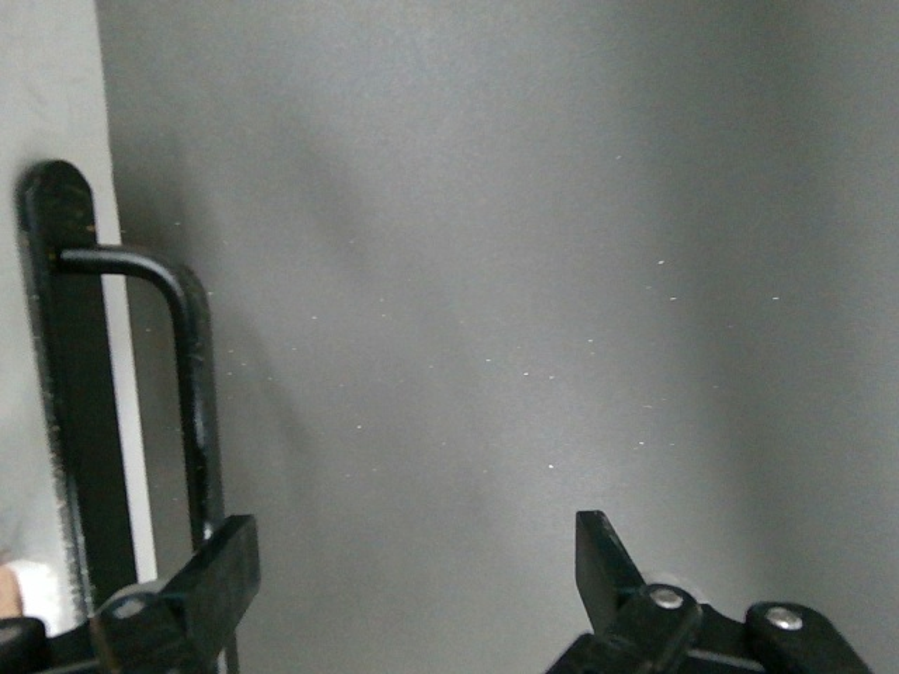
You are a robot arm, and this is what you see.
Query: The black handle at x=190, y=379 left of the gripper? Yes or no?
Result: yes
